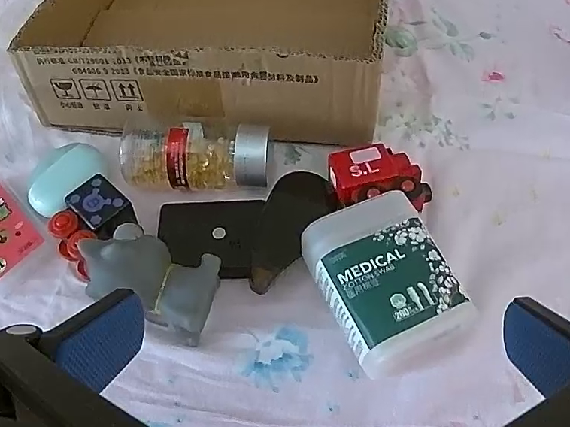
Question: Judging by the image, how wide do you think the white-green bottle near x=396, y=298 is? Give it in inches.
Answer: Roughly 2.4 inches.

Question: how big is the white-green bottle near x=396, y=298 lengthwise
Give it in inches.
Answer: Roughly 3.7 inches.

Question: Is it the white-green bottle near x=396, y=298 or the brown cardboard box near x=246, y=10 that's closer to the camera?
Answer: The white-green bottle.

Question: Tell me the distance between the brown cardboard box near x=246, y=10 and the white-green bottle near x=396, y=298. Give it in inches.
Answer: Roughly 11.6 inches.

